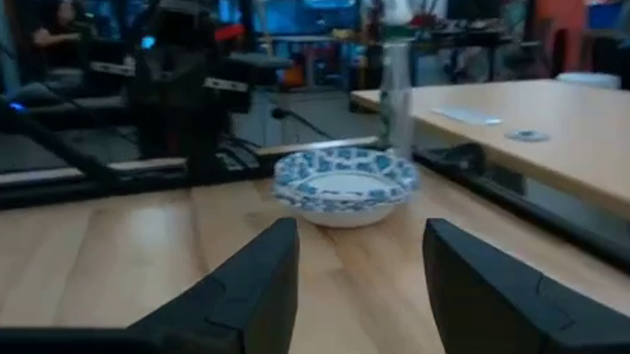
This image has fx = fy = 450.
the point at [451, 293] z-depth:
9 centimetres
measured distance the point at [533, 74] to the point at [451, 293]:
537 centimetres
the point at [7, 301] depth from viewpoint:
42 centimetres
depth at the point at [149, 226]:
56 centimetres
